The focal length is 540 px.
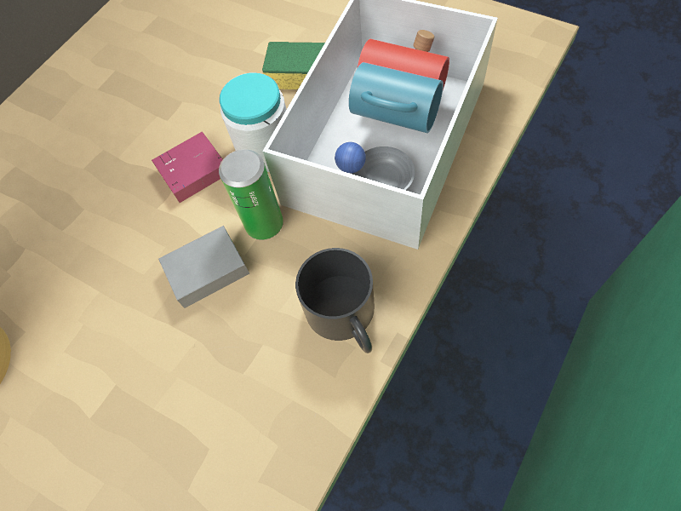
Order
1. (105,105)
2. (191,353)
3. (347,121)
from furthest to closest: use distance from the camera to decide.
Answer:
1. (105,105)
2. (347,121)
3. (191,353)

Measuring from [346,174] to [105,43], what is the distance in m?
0.58

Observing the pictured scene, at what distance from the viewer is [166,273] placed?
686mm

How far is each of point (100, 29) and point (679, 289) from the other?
1.02 meters

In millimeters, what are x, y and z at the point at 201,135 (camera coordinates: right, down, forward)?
(-202, -173, 788)

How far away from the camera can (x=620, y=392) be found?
82.1 centimetres

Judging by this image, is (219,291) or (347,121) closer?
(219,291)

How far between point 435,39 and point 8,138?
2.203 ft

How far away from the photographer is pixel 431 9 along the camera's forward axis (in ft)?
2.42

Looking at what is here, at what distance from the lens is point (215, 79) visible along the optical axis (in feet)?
2.85

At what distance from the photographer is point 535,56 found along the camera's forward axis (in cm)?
83.8

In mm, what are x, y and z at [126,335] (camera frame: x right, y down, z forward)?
(-270, 100, 684)

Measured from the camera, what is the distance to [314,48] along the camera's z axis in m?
0.83

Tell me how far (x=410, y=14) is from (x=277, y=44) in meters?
0.21

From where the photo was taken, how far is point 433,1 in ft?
2.99

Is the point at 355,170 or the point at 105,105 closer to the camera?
the point at 355,170

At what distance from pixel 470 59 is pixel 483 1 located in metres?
0.19

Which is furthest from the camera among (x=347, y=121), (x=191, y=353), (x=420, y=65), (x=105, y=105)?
(x=105, y=105)

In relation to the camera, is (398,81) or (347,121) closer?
(398,81)

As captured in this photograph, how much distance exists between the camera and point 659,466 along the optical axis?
0.57m

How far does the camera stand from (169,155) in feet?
2.55

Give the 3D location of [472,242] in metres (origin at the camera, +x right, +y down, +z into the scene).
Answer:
(0.397, -0.040, 1.639)

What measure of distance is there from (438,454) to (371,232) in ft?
2.87
